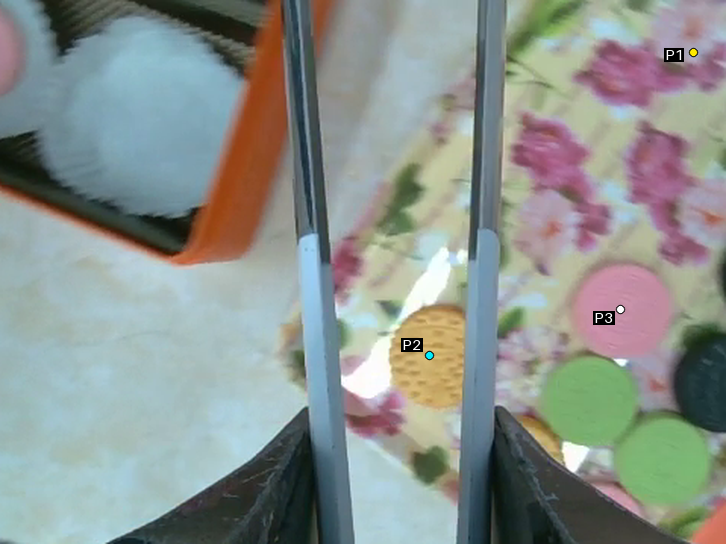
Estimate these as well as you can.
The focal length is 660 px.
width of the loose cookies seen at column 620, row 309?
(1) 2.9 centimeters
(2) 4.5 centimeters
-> (2) 4.5 centimeters
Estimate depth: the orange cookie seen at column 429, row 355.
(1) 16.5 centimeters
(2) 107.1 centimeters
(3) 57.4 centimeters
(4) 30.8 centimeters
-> (4) 30.8 centimeters
